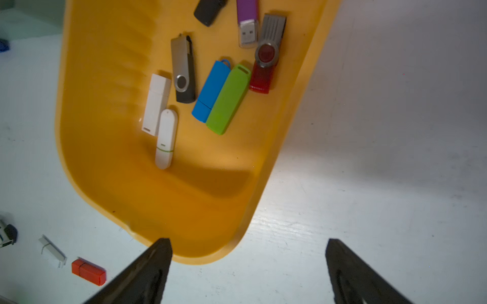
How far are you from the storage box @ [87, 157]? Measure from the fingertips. 14.0 centimeters
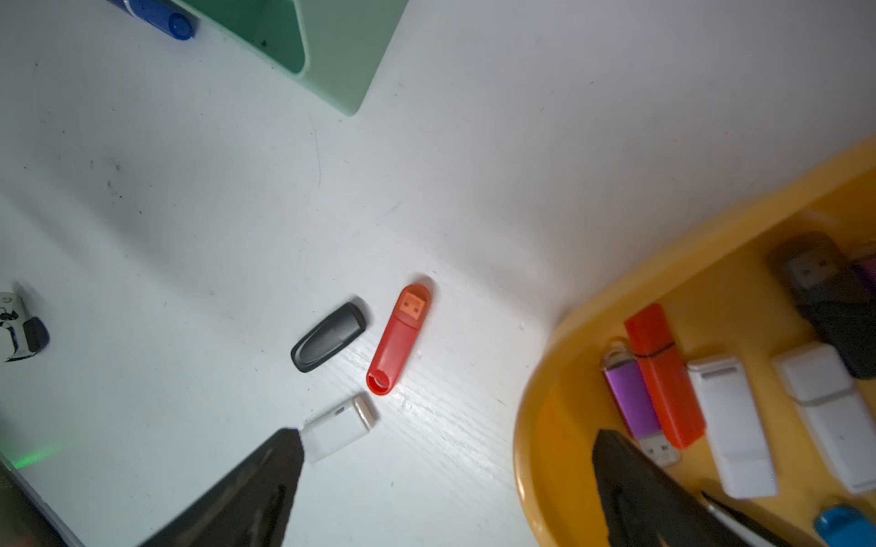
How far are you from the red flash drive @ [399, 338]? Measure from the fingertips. 7.4 centimeters
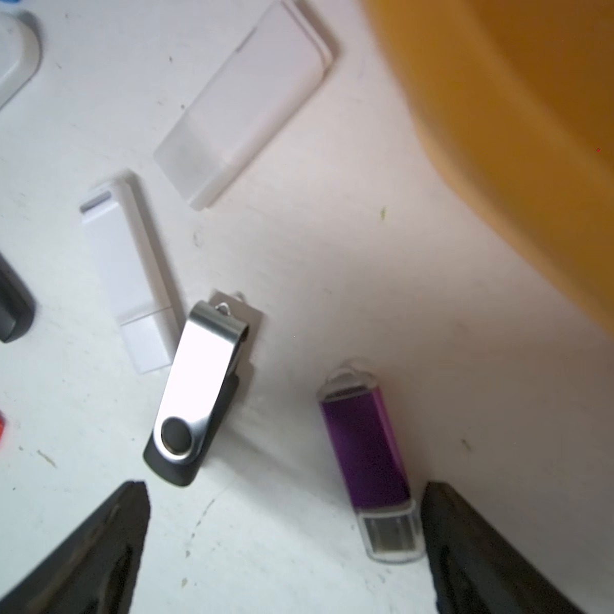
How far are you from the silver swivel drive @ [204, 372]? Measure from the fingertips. 3.9 centimeters
